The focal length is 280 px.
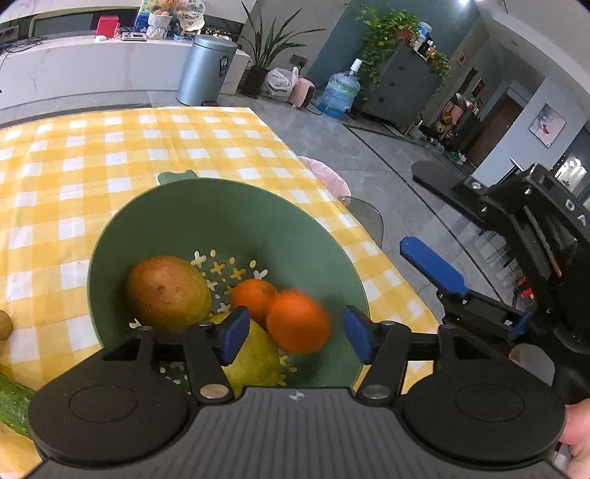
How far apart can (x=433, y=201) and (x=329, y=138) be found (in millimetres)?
984

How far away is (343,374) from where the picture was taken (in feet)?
0.573

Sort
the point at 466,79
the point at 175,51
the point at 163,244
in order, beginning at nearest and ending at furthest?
the point at 163,244, the point at 175,51, the point at 466,79

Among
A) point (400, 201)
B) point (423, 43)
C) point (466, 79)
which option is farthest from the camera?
point (466, 79)

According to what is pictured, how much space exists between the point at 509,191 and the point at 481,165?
4.482 metres

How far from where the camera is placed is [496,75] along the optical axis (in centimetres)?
349.1

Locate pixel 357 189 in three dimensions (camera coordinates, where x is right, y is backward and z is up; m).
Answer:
(0.337, -1.472, 0.318)

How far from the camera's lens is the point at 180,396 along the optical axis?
0.055m

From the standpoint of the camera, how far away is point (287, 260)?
0.869ft

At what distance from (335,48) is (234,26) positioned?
0.985m

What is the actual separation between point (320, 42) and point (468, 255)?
2.096 metres

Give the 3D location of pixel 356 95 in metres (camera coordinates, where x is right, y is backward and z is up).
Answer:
(0.534, -2.157, 1.358)

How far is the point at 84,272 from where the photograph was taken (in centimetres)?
19.4

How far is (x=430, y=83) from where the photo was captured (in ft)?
8.437

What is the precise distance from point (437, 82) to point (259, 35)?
2.325m

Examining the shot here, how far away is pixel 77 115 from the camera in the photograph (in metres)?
0.306

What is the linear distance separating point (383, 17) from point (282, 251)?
269.8cm

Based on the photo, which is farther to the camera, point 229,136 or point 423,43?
point 423,43

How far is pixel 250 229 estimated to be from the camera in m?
0.259

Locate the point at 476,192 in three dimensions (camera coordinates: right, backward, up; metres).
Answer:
(0.091, -0.116, 0.027)

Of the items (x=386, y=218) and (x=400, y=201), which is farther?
(x=400, y=201)

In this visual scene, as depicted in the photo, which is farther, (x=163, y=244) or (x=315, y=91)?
(x=315, y=91)

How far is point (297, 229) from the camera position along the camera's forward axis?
251 millimetres
